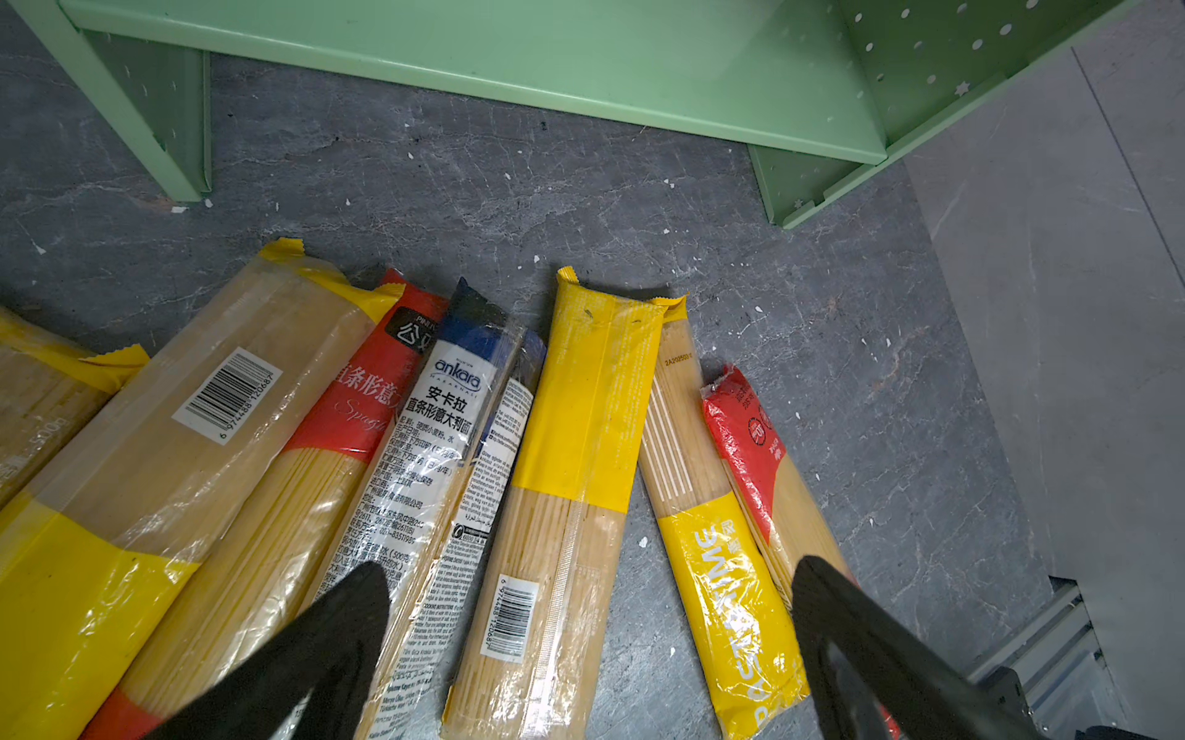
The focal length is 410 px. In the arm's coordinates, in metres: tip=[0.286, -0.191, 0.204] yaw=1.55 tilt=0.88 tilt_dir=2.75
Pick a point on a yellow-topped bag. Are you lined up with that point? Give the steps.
Yellow-topped bag: pixel (117, 520)
Where the gripper would land if it went straight down: (472, 540)
Error right in the image ≈ -0.146 m
Error up in the image ≈ 0.013 m
Image right, in the arm's axes = (cos(yaw), sin(yaw)) = (cos(1.55), sin(1.55)) = (0.021, 1.000)
Image up, in the arm's axes = (-sin(yaw), cos(yaw)) = (-1.000, 0.021)
Move = error right * image right + error up * image up = -0.146 * (0.021, 1.000) + 0.013 * (-1.000, 0.021) = (-0.016, -0.146) m
New position = tip + move = (0.286, -0.191) + (-0.016, -0.146) = (0.270, -0.337) m
Distance to move = sqrt((-0.016)^2 + (-0.146)^2) = 0.147 m
Lined up (within 0.02 m)? 0.147 >= 0.02, so no
